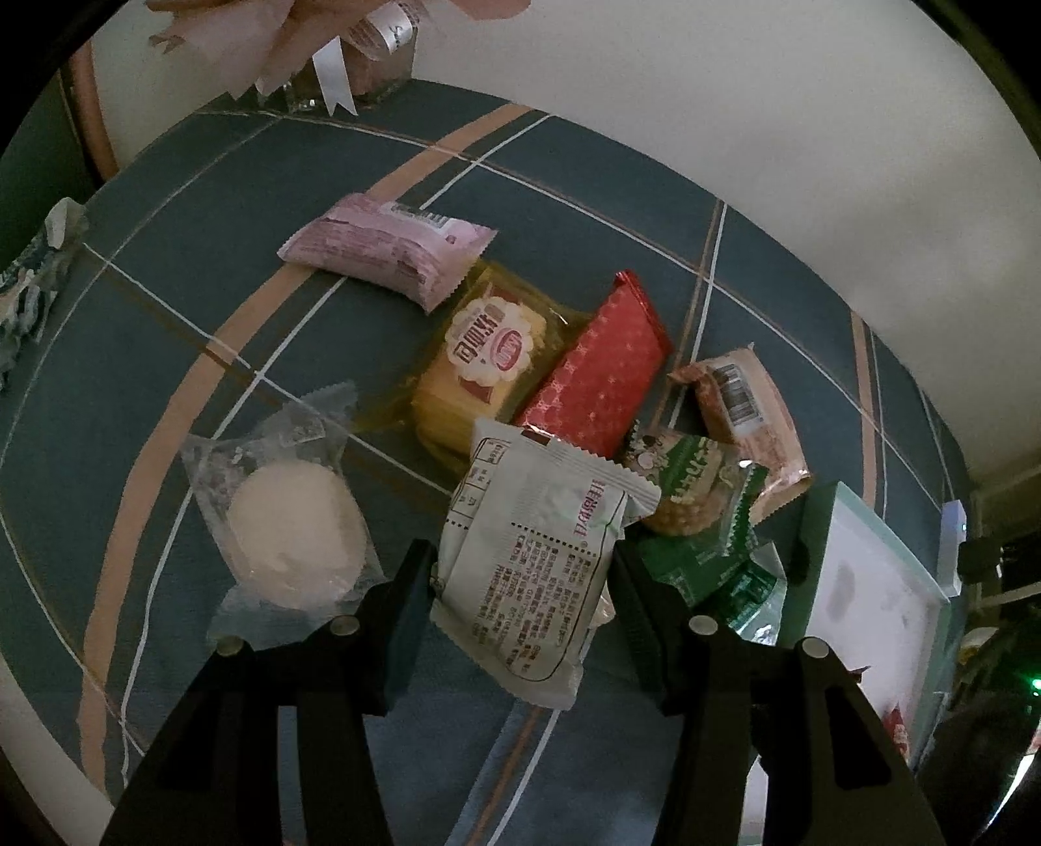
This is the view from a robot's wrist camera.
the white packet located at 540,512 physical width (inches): 1.9
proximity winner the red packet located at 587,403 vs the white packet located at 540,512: white packet
